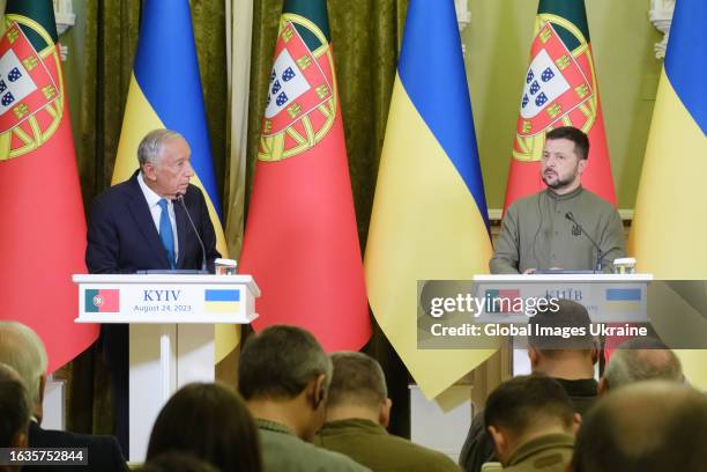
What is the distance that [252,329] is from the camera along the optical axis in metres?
13.5

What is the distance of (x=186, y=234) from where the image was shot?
10758 mm

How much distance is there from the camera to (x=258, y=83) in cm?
1398

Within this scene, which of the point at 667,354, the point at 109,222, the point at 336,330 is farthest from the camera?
the point at 336,330

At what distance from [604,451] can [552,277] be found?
6.35 metres

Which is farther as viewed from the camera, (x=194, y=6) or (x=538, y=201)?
(x=194, y=6)

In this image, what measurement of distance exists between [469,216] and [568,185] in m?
1.28

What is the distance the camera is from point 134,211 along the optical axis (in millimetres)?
10648

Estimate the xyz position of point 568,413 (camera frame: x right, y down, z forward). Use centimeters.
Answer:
(49, 40, 578)

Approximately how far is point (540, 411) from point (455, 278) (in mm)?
6894

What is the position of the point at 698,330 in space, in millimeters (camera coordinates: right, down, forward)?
(1657, 452, 12289)

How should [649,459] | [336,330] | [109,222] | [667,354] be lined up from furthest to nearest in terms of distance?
[336,330] > [109,222] > [667,354] > [649,459]

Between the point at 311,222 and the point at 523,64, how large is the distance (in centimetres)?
226

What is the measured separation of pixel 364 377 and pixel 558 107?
6.46 meters

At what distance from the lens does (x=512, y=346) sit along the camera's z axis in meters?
11.1

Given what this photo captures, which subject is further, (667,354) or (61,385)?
(61,385)

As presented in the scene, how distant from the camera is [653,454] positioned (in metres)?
3.56

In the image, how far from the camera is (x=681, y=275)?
12.3m

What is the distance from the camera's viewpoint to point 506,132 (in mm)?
14359

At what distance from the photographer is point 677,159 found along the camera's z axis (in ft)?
41.1

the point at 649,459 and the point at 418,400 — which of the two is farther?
the point at 418,400

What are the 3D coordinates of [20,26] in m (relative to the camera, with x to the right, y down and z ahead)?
(-1.66, -1.04, 12.70)

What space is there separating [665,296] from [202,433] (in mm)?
8139
